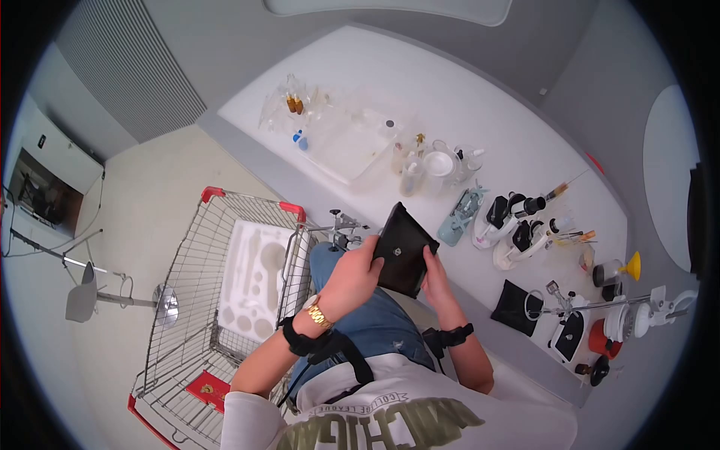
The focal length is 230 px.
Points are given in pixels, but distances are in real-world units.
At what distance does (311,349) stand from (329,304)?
8.7 centimetres

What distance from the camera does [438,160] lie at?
601mm

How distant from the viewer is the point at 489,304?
59.8 centimetres

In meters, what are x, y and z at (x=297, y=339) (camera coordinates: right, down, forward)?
(-0.078, 0.163, 0.286)

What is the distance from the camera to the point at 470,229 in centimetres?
67.6

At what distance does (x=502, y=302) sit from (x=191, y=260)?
3.639 ft

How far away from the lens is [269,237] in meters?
0.82

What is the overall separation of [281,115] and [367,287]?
0.81m

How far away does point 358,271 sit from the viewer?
31.2cm

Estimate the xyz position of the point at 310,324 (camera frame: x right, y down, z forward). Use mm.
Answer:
(-58, 138, 286)

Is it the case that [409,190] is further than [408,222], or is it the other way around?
[409,190]

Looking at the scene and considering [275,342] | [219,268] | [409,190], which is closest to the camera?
[275,342]

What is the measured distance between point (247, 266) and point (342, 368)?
0.58 meters

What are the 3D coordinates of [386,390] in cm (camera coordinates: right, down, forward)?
(4.2, 21.9, 24.0)

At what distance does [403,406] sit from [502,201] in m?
0.59

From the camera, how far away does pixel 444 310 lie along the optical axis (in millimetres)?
422

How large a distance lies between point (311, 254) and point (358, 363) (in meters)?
0.48

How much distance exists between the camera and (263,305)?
2.517 feet

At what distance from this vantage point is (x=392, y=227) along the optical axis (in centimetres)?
37.4

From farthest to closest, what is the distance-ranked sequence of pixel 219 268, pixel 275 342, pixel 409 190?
pixel 219 268 > pixel 409 190 > pixel 275 342

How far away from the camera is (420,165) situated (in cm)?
58.2
